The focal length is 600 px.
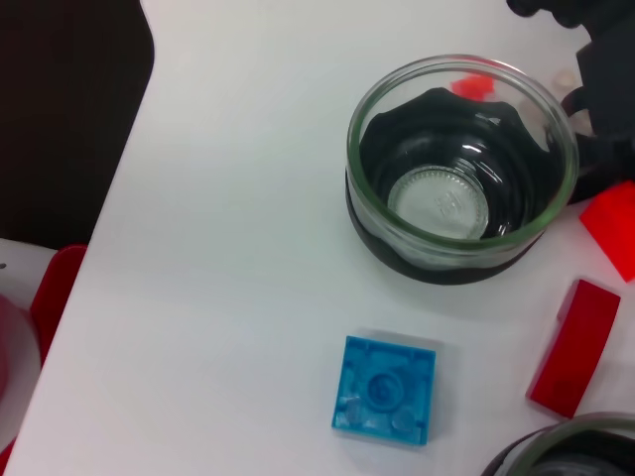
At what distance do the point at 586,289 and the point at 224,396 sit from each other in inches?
5.23

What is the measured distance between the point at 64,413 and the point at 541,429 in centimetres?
16.5

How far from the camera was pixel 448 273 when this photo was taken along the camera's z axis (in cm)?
20.7

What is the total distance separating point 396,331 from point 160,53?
6.58 inches

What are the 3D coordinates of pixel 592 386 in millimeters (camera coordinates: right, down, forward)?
(94, 51, 212)

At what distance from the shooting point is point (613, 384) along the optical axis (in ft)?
0.70

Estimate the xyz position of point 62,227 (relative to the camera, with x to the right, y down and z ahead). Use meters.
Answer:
(-0.378, -0.020, 0.876)

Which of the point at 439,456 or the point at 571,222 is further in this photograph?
the point at 571,222

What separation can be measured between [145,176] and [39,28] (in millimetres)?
477

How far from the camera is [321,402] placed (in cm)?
21.2

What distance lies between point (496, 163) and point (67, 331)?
0.17 m

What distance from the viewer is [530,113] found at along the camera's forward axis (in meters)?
0.21

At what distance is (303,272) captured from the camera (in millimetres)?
232

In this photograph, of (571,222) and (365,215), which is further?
(571,222)

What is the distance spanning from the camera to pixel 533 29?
0.28 m

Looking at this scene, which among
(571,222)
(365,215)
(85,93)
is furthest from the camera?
(85,93)

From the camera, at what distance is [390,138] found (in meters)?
0.23

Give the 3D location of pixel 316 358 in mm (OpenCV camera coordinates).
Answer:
(-3, 43, 218)

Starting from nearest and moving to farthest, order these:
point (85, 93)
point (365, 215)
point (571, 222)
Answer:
point (365, 215), point (571, 222), point (85, 93)

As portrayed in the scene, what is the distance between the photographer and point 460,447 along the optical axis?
20.5 cm

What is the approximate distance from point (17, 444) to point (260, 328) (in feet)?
0.30

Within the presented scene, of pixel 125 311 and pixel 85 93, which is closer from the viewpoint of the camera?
pixel 125 311

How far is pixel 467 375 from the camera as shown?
215mm
